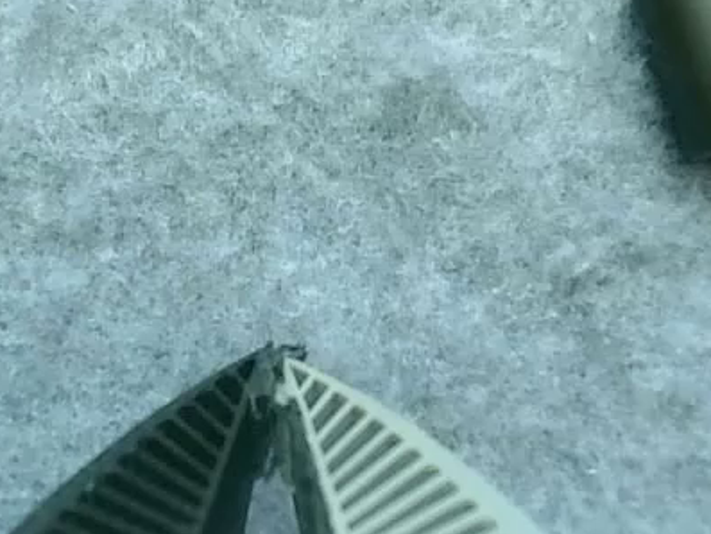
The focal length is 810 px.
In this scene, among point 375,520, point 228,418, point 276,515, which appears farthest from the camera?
point 276,515

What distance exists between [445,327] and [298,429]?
0.04m

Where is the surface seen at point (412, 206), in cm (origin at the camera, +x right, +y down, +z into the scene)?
(1.0, -1.0, 14.0)

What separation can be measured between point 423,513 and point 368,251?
0.06m

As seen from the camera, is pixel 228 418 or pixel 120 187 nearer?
pixel 228 418

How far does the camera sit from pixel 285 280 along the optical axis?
139 millimetres

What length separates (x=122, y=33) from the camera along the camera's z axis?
0.464ft

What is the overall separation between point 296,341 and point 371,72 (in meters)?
0.05

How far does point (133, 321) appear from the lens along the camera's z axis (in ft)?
0.45

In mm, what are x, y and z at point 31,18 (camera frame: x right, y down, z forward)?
(-58, -44, 142)

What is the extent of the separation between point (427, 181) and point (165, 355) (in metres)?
0.05

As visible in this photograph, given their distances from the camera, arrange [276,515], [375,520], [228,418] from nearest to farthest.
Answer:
1. [375,520]
2. [228,418]
3. [276,515]

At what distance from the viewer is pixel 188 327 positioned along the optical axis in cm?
13.8

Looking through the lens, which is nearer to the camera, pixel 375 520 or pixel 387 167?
pixel 375 520

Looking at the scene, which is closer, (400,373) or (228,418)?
(228,418)

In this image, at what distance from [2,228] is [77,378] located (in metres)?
0.03

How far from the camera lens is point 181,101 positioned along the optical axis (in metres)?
0.14

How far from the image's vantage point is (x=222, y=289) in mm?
139

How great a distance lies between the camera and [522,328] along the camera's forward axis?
0.455 feet

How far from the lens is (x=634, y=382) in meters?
0.14

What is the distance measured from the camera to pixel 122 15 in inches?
5.58

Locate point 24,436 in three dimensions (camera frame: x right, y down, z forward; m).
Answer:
(-0.056, 0.029, 0.137)

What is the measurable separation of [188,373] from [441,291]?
0.04 metres
